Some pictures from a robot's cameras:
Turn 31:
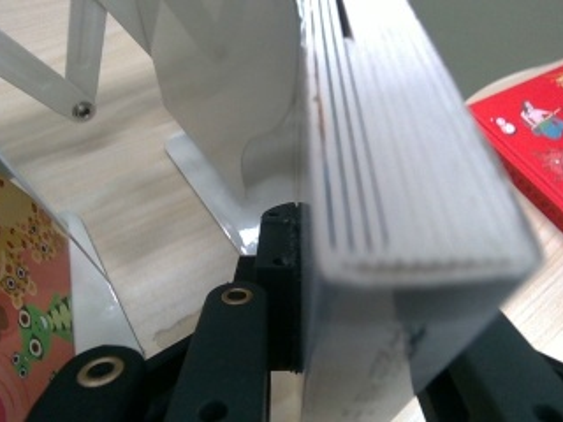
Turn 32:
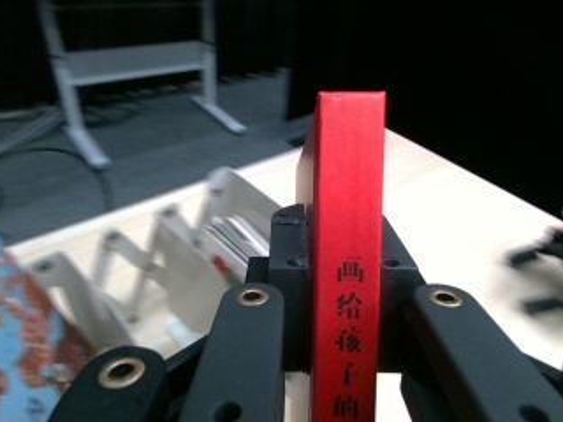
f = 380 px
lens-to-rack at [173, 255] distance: 0.334 m
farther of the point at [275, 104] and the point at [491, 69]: The point at [275, 104]
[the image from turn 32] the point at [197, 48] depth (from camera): 2.103 m
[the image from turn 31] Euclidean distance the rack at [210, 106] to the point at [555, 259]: 0.195 m
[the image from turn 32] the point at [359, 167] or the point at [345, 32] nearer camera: The point at [359, 167]
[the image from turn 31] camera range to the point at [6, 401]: 0.116 m
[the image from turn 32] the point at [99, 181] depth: 1.666 m
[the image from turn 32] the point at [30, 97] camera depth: 2.036 m
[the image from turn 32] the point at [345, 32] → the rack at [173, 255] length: 1.649 m
